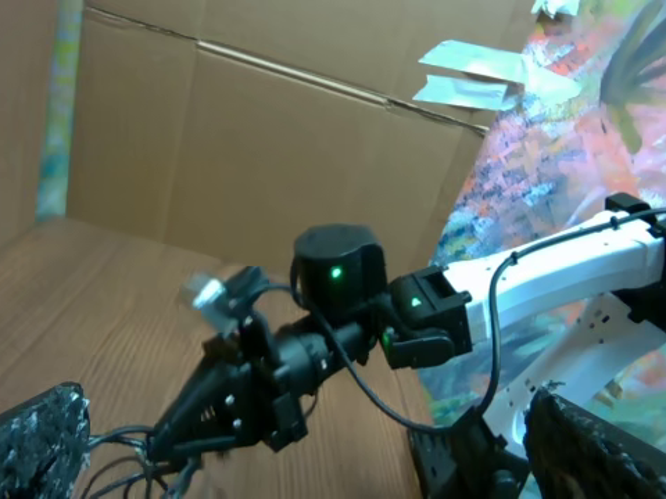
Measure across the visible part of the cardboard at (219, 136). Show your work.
Real size ≈ 82.8 cm
Opposite edges: (74, 136), (479, 136)
Size in the image = 479 - 74 = 405 px
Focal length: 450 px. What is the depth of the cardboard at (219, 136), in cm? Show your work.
Distance from the camera = focal length * real size / size in the image = 450 * 82.8 / 405 = 92.0 cm
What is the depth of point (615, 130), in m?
0.938
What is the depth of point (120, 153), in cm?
92.8
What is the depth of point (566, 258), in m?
0.393
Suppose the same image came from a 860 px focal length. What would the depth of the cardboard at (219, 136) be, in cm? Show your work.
Distance from the camera = focal length * real size / size in the image = 860 * 82.8 / 405 = 175.8 cm
